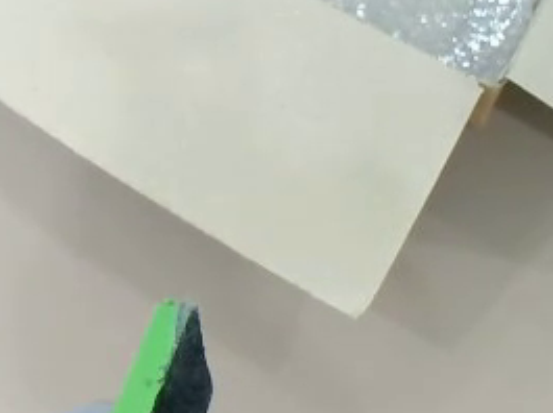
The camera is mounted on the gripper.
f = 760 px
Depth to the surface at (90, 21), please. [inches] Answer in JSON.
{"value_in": 15.2}
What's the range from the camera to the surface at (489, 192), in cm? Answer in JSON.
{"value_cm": 42.5}
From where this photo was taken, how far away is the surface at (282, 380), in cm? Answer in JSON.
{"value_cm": 43.7}
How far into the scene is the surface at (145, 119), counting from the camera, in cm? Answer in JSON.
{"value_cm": 38.4}
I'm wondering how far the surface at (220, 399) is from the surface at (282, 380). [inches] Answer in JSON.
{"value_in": 1.6}
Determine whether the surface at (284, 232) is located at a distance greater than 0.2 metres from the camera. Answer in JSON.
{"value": true}
